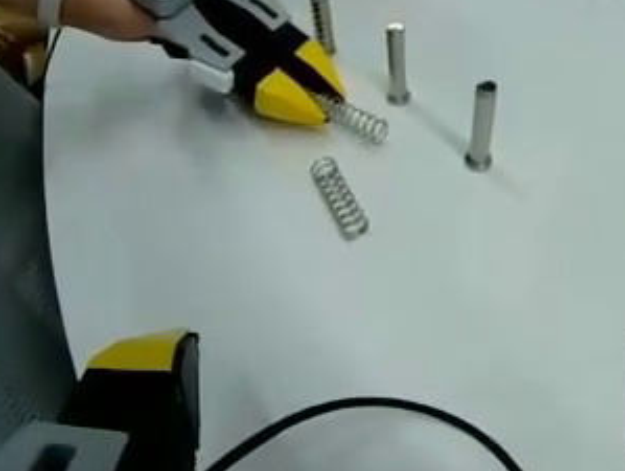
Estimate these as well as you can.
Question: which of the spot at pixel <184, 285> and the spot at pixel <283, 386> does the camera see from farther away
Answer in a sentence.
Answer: The spot at pixel <184, 285> sits farther back.

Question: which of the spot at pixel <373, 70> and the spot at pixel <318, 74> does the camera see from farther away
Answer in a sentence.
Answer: The spot at pixel <373, 70> sits farther back.

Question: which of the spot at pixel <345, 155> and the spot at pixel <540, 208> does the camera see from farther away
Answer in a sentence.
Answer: The spot at pixel <345, 155> sits farther back.

